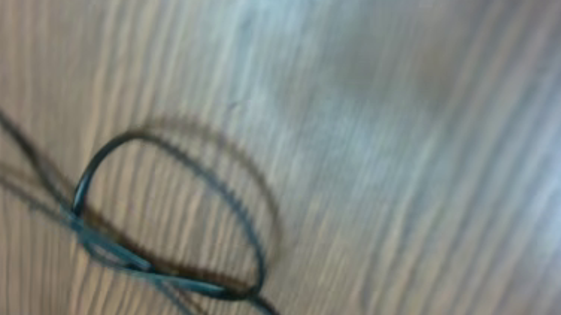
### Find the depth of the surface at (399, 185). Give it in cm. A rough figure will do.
23 centimetres

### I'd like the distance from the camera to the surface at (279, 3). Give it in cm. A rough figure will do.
21 centimetres

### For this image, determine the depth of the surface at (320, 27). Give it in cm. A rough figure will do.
21 centimetres

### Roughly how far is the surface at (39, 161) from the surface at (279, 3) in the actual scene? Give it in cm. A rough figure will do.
16 centimetres

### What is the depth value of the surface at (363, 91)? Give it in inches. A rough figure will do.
9 inches

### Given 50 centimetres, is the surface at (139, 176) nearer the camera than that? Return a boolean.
True

